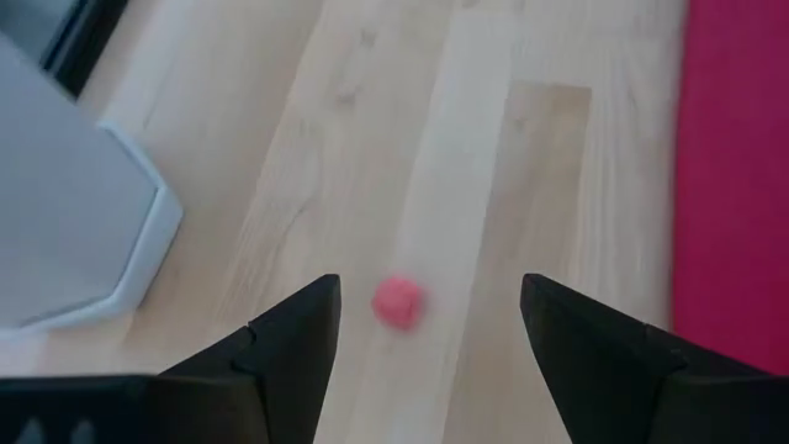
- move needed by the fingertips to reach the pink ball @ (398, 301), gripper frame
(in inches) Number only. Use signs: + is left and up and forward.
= [0.4, -1.9, 3.0]
